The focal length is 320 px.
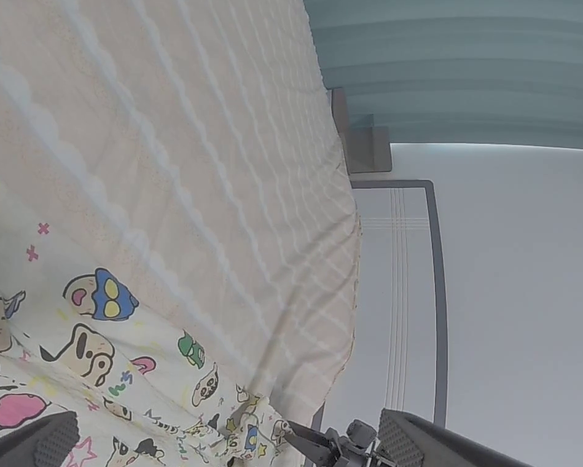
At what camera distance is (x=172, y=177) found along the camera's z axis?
0.28 meters

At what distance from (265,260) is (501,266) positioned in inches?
47.66

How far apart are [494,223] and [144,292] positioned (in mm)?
1578

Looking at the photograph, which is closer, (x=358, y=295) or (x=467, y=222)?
(x=358, y=295)

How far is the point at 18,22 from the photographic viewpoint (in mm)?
123

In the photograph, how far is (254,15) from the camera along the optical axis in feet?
1.66

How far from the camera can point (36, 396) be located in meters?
0.12

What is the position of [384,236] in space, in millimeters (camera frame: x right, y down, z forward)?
(423, 12, 1446)

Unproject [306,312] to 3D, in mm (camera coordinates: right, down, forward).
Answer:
(40, 191, 768)

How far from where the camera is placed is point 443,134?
171.0 centimetres

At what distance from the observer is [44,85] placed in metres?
0.15

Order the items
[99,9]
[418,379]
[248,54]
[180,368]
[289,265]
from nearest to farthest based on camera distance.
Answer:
[99,9]
[180,368]
[248,54]
[289,265]
[418,379]

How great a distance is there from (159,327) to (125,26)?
0.819 feet

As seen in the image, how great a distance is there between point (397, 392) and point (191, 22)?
118.5 cm

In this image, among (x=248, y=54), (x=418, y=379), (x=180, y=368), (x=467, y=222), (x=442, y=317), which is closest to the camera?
(x=180, y=368)

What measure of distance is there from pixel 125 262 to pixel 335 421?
3.485 ft

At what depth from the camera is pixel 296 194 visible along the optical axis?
2.341ft

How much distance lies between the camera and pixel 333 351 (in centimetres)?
83.1

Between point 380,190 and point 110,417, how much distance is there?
159.9cm

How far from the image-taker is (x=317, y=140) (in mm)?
993

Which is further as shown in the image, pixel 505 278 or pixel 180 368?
pixel 505 278

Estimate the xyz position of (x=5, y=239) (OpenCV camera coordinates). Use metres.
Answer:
(-0.138, 0.000, 0.116)

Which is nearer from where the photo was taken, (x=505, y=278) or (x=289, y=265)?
(x=289, y=265)
